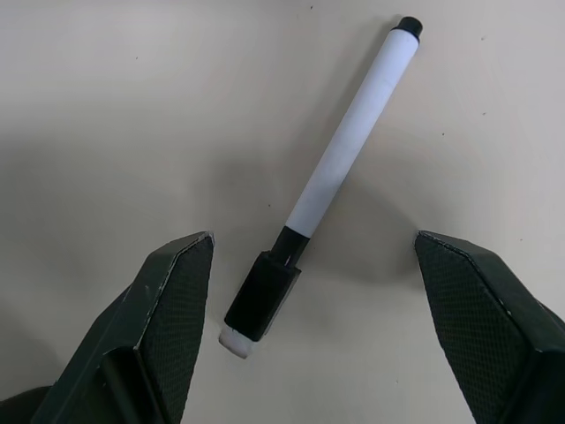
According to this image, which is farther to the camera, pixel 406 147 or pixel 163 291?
pixel 406 147

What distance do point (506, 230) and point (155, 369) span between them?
0.306 feet

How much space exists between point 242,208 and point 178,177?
0.081ft

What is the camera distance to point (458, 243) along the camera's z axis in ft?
0.280

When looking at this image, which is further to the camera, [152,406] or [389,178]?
[389,178]

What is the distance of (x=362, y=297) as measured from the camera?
0.101 meters

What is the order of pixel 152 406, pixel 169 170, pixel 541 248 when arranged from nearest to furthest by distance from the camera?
pixel 152 406
pixel 541 248
pixel 169 170

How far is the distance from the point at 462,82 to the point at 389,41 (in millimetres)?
23

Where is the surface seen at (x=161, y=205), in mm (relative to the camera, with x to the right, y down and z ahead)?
(-41, -3, 116)

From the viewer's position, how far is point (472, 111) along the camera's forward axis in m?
0.096

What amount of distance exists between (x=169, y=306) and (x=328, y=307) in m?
0.050

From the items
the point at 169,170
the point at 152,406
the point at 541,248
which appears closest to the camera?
the point at 152,406

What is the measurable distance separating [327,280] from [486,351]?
0.046 m

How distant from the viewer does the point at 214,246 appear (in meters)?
0.109

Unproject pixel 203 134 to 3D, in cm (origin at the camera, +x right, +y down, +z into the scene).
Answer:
(-2.6, -2.6, 11.3)

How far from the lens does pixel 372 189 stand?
0.332 ft

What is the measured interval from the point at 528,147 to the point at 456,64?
0.030m

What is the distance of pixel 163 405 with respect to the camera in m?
0.065

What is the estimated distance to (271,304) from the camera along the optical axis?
102 millimetres

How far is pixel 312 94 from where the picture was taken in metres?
0.105

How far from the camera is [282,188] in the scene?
0.351 ft

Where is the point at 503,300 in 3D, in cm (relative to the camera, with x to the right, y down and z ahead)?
(4.1, 1.6, 6.3)
